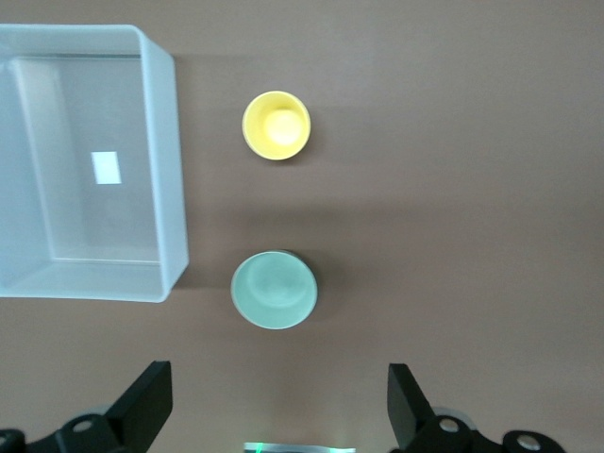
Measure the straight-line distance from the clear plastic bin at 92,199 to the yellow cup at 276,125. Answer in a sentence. Measured in 3D, the distance from the clear plastic bin at 92,199 to the yellow cup at 276,125 is 299 millimetres.
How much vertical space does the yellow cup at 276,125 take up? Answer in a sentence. As it sits, the yellow cup at 276,125 is 56 millimetres tall.
